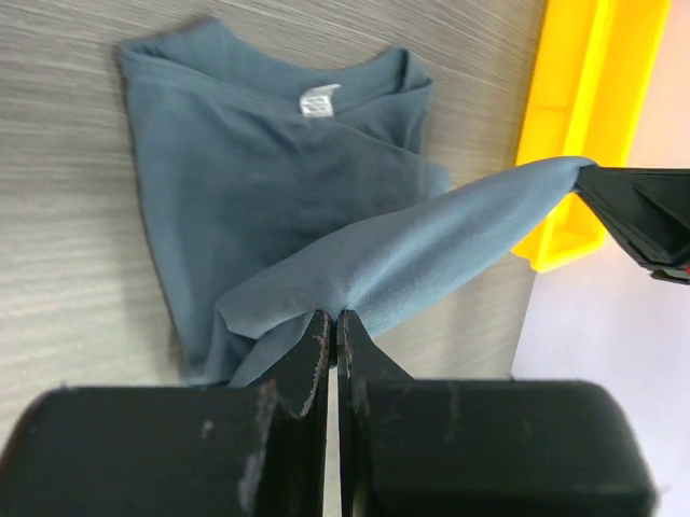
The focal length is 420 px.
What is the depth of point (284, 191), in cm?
29.0
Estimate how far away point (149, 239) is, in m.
0.24
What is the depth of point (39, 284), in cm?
20.5
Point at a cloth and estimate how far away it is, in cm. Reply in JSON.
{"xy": [284, 215], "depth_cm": 29.6}
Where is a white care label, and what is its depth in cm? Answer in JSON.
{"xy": [315, 101], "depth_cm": 28.7}
